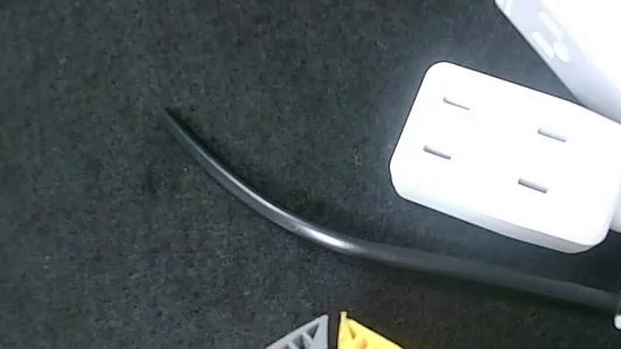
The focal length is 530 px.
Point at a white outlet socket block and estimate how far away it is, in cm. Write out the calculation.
Position in the image: (494, 153)
Opposite edges: (503, 233), (549, 96)
Span in pixels = sqrt((549 - 503)^2 + (233 - 96)^2) = 145 px
Real span: about 3.2 cm
Distance from the camera = focal length * real span / span in pixels = 530 * 3.2 / 145 = 11.7 cm
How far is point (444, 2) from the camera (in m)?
0.140
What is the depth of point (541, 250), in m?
0.132
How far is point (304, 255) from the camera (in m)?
0.138
